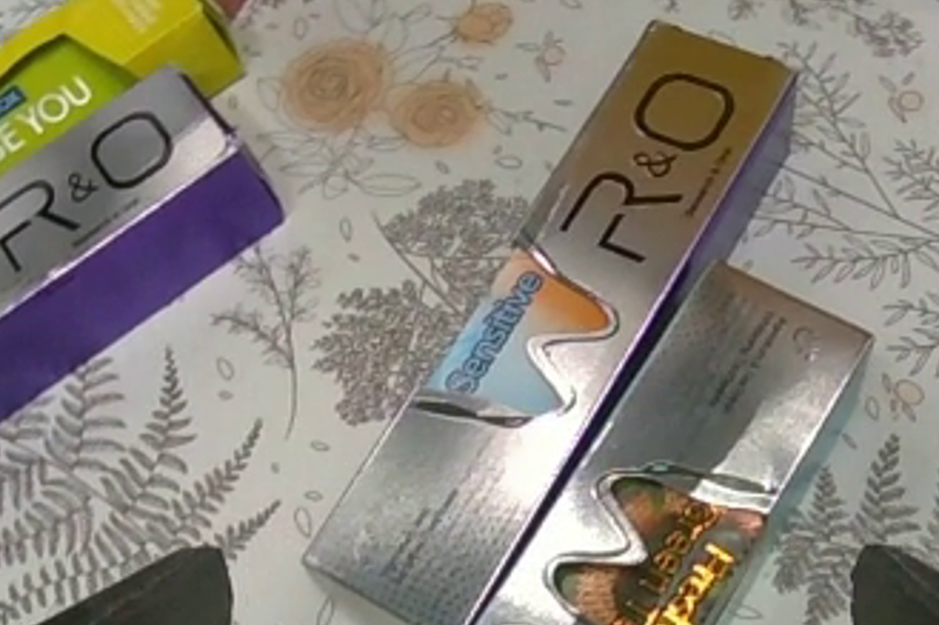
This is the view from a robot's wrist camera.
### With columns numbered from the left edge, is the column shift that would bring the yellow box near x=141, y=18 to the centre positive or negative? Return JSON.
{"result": "positive"}

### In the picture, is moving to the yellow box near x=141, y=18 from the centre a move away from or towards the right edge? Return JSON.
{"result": "away from"}

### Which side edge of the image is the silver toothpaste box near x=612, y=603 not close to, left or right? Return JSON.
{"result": "left"}

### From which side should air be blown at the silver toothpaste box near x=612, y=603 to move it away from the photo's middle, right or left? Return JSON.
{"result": "left"}

